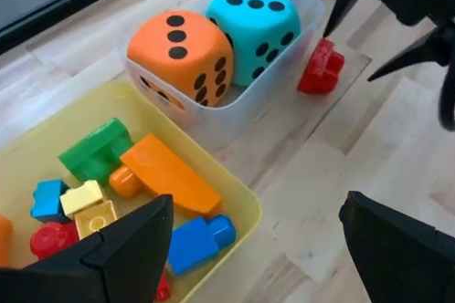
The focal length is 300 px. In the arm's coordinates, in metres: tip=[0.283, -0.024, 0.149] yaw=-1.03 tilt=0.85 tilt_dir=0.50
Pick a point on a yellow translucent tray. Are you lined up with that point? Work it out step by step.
Yellow translucent tray: pixel (241, 201)
Spot straight below the gripper: (231, 268)
Offset right in the picture ≈ 0.006 m
Offset up in the picture ≈ 0.048 m
Picture right, in the arm's axes = (cos(yaw), sin(yaw)) = (cos(-1.03), sin(-1.03)) = (0.515, -0.857)
Picture up, in the arm's axes = (-sin(yaw), cos(yaw)) = (0.857, 0.515)
Move = offset right × picture right + offset up × picture up = 0.006 × (0.515, -0.857) + 0.048 × (0.857, 0.515) = (0.044, 0.020) m
Goal = tip + move = (0.283, -0.024) + (0.044, 0.020) = (0.327, -0.004) m
Length of the move = √(0.044² + 0.020²) = 0.048 m
Lined up (within 0.02 m)? 0.048 ≥ 0.02, so no
